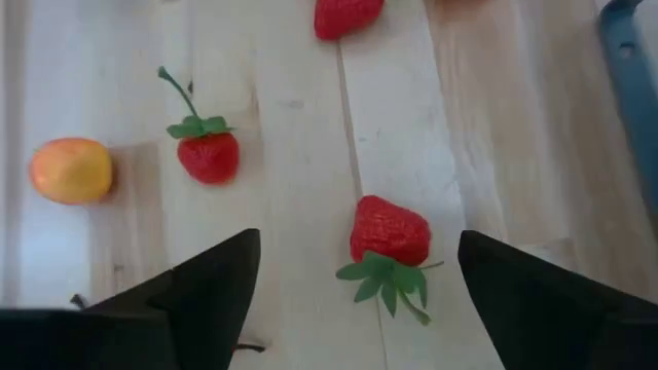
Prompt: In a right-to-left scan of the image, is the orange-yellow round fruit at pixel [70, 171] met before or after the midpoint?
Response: After.

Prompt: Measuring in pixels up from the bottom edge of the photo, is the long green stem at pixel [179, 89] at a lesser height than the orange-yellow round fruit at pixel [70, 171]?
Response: No.

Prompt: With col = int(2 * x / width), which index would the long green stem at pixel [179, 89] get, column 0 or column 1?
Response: Column 0.

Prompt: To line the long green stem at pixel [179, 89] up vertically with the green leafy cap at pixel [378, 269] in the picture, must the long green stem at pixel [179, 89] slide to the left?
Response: No.

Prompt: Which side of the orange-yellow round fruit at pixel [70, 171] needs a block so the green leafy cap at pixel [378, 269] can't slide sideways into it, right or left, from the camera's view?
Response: Right.

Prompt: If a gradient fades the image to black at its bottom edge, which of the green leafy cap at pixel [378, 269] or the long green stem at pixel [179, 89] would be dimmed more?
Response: The green leafy cap.

